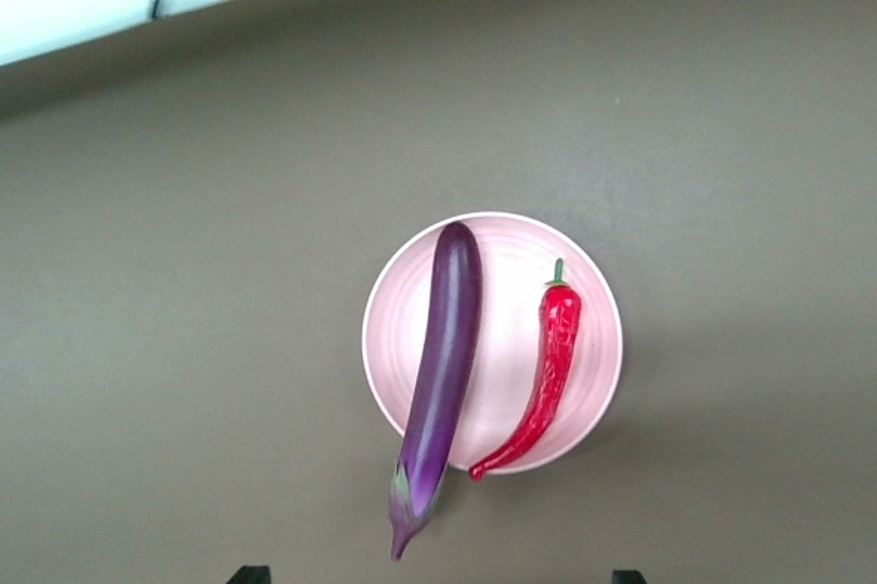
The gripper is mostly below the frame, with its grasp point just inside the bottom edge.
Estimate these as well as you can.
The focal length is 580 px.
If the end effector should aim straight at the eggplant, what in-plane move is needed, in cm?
You'd go 1.8 centimetres left and 2.7 centimetres up.

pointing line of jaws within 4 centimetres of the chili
nope

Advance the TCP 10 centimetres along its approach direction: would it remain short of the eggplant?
yep

